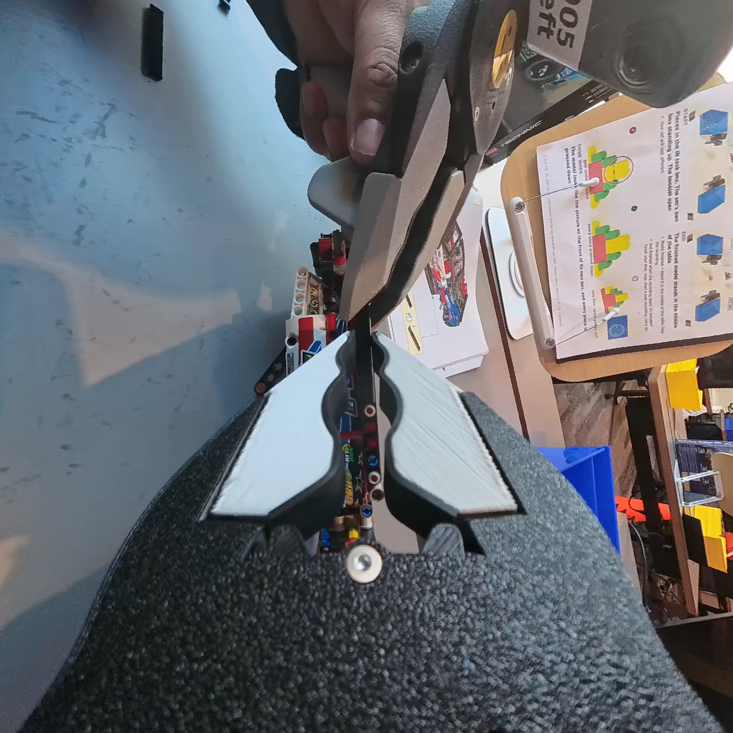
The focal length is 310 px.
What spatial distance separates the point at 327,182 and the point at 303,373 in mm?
104

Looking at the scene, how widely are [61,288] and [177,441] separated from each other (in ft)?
0.35

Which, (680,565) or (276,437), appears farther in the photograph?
(680,565)

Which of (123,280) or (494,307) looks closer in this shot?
(123,280)

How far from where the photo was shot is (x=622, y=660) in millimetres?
42

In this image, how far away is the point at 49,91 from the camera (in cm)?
17.3

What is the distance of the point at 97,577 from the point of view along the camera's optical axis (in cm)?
16.9

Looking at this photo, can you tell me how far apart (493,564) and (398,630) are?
1.9cm

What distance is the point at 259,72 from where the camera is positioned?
0.843 feet

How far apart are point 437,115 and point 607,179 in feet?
1.30

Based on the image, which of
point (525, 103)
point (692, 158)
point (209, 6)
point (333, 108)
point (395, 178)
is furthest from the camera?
point (525, 103)

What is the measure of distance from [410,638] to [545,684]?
17 mm

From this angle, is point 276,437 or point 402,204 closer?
point 276,437

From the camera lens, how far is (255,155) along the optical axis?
24.9 centimetres

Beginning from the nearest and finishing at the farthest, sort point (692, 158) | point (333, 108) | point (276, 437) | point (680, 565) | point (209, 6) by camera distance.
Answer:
point (276, 437)
point (333, 108)
point (209, 6)
point (692, 158)
point (680, 565)

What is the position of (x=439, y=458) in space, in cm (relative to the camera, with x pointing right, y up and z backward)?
(1.8, -2.3, -7.5)

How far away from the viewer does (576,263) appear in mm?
416

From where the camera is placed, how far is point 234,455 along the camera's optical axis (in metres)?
0.08

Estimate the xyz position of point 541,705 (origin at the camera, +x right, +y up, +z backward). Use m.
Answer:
(0.022, -0.042, -0.038)

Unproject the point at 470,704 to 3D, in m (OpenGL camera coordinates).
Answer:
(0.013, -0.042, -0.038)

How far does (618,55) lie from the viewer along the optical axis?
126 mm

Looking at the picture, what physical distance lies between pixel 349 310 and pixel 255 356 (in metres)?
0.12

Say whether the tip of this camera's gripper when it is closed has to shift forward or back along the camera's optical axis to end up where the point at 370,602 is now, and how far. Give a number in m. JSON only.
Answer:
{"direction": "back", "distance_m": 0.105}

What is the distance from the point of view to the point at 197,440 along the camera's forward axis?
0.677ft

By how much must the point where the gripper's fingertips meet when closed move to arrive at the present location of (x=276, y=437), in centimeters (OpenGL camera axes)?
(-2.3, -3.3, 7.2)

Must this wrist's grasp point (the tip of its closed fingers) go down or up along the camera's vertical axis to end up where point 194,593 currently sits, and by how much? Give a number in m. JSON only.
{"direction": "down", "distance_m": 0.049}

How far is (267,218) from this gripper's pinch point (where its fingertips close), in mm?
168
